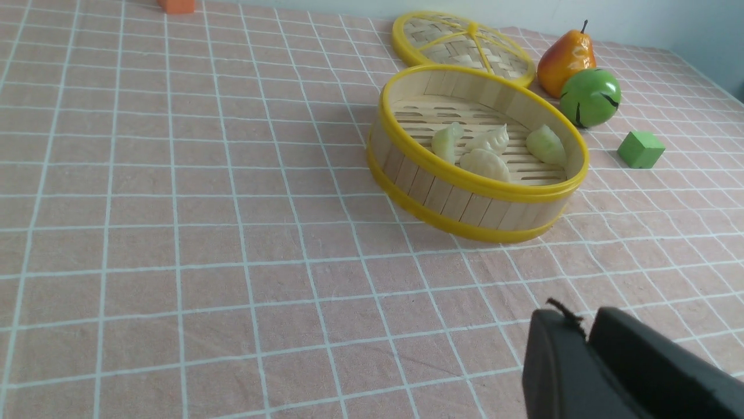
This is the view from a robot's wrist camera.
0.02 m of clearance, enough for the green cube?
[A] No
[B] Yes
[A] No

